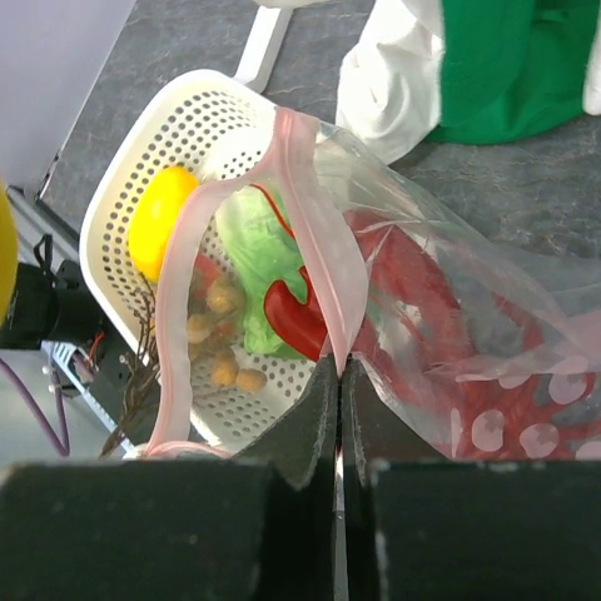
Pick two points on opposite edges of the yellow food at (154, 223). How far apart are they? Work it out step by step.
Actual span: about 11.4 cm
Edges: (136, 268), (178, 166)
Apparent span = sqrt((178 - 136)^2 + (268 - 166)^2) = 110 px
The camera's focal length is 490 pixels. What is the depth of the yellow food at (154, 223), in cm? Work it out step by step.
Distance from the camera = focal length * actual span / apparent span = 490 * 11.4 / 110 = 50.8 cm
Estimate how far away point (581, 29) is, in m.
0.323
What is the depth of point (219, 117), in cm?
49.8
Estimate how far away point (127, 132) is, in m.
0.624
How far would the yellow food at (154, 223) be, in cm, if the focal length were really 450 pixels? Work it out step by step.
Distance from the camera = focal length * actual span / apparent span = 450 * 11.4 / 110 = 46.6 cm
